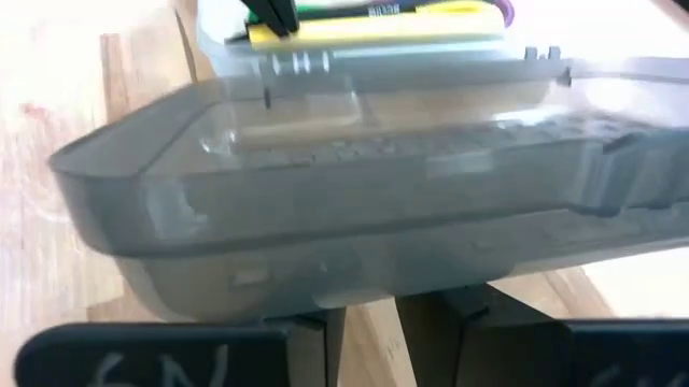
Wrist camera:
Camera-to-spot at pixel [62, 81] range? 0.180 m
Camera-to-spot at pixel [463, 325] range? 0.060 m
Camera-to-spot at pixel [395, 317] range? 0.139 m
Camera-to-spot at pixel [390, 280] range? 0.080 m
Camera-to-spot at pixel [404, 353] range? 0.133 m
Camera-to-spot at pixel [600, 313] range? 0.148 m
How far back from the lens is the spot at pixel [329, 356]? 0.063 m
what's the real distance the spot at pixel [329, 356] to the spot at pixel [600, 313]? 0.143 m
